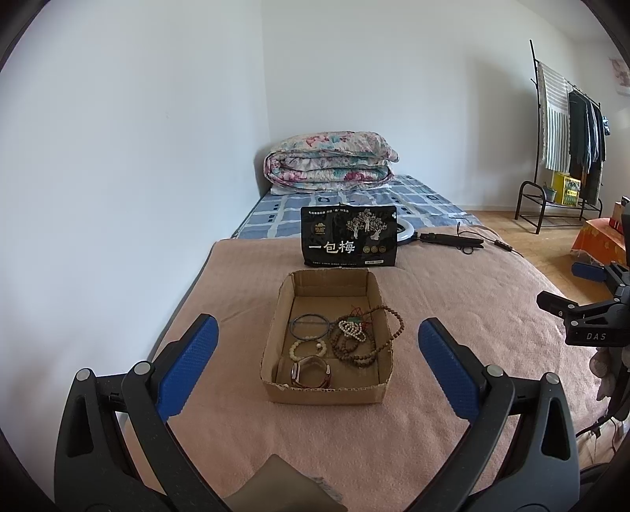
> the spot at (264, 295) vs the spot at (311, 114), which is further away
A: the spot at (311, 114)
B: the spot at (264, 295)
A
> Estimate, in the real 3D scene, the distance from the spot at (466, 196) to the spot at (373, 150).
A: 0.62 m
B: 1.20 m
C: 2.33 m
B
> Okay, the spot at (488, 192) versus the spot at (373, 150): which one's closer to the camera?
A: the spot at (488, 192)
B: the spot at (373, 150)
B
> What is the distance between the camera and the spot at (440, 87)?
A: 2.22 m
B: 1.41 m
B
